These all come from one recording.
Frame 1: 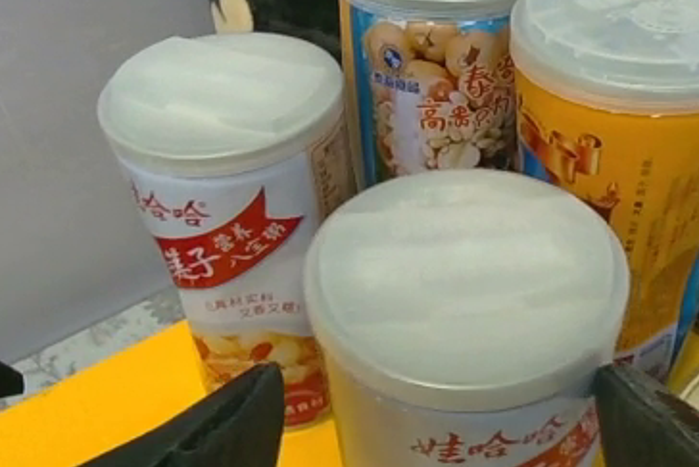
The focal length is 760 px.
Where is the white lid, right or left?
left

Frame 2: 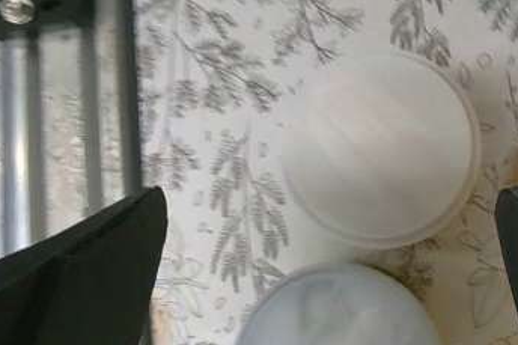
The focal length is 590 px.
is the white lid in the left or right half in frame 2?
right

